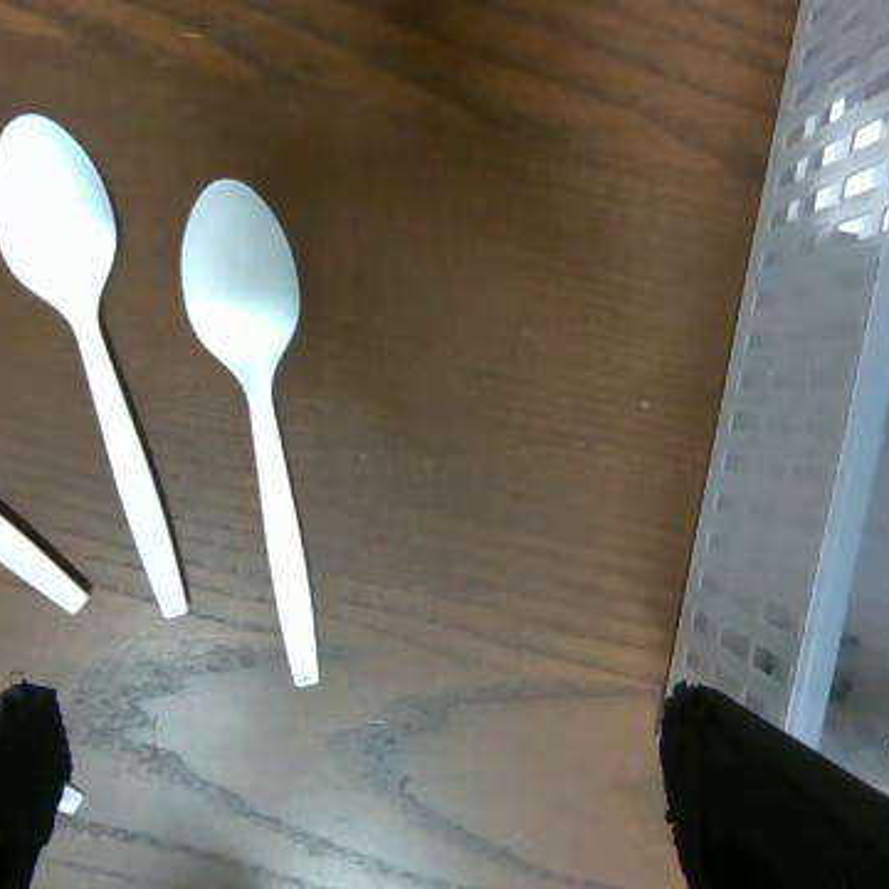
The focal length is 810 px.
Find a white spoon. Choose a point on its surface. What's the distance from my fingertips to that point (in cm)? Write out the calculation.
Where the fingertips would meet: pixel (346, 730), depth ≈ 9.5 cm
White spoon: pixel (55, 223), depth ≈ 26.0 cm
Forward = object depth - fingertip depth = 26.0 - 9.5 = 16.5 cm
Right of the fingertips ≈ -9.6 cm
Down from the fingertips ≈ -10.6 cm
Straight-line distance = √(forward² + right² + down²) = √(16.5² + (-9.6)² + (-10.6)²) = 21.8 cm
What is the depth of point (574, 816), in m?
0.284
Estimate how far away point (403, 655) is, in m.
0.277
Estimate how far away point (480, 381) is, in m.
0.274
